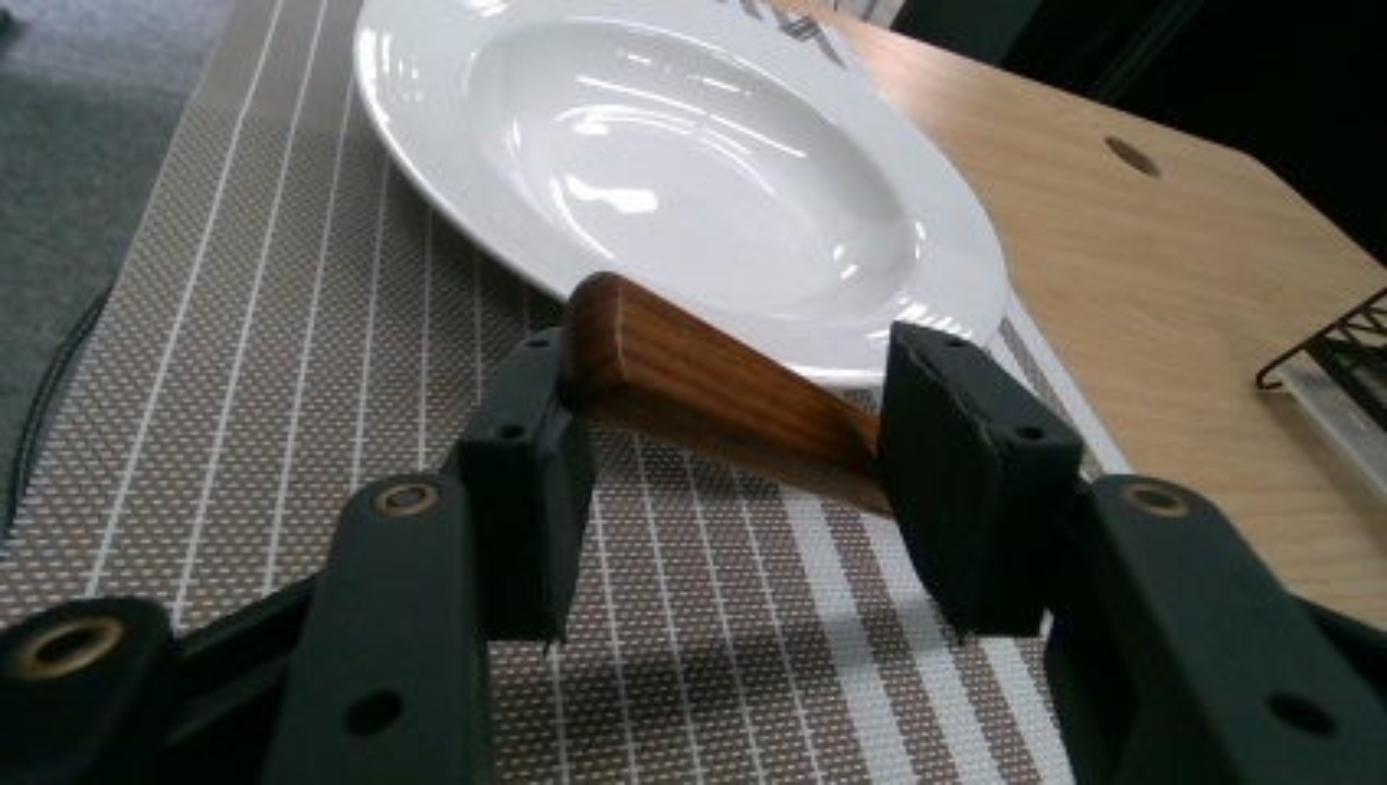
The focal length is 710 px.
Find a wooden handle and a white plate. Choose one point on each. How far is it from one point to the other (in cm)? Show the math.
Wooden handle: pixel (662, 377), depth ≈ 8.6 cm
White plate: pixel (639, 139), depth ≈ 25.4 cm
Offset in the image plane ≈ 9.0 cm
Depth offset = 25.4 - 8.6 = 16.8 cm
Total distance = √(offset in the image plane² + depth offset²) = √(9.0² + 16.8²) = 19.1 cm
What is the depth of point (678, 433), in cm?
8.9
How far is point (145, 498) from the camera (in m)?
0.13
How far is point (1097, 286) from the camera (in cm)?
34.6
